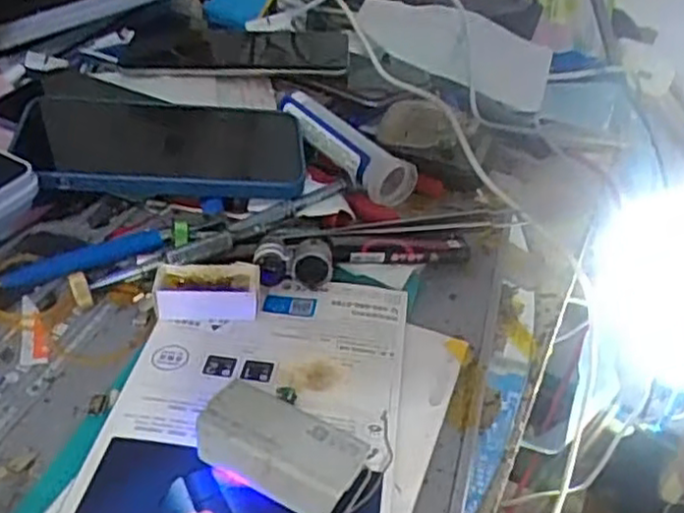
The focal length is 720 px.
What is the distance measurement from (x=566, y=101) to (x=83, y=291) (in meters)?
0.418

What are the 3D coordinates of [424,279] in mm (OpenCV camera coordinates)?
(44, 12, 384)

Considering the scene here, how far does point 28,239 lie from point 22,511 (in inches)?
6.72

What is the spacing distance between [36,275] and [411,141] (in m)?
0.239

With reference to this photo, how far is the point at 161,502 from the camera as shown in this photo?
0.253 metres

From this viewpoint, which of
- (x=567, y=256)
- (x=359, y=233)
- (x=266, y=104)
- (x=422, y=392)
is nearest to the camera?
(x=422, y=392)

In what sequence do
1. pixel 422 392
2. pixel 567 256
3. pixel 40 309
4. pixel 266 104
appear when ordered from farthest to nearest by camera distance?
1. pixel 266 104
2. pixel 567 256
3. pixel 40 309
4. pixel 422 392

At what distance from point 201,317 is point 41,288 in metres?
0.092

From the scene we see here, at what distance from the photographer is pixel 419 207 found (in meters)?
0.458

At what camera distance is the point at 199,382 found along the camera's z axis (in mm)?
302

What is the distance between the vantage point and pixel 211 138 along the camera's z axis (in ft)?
1.600

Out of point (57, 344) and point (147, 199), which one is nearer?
point (57, 344)

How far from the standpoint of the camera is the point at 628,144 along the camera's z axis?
1.846 ft

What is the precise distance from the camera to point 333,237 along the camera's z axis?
0.384m

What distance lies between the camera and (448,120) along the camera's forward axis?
47.0cm

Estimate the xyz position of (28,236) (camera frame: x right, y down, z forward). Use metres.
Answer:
(-0.168, -0.011, 0.385)

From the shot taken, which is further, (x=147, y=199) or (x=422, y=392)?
(x=147, y=199)

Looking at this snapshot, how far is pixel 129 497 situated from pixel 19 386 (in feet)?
0.286

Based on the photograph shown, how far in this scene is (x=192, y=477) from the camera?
10.31 inches

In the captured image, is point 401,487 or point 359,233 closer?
point 401,487

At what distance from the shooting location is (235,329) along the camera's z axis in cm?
32.9

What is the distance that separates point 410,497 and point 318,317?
102 millimetres

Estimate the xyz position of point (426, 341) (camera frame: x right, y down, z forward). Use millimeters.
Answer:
(39, 40, 337)
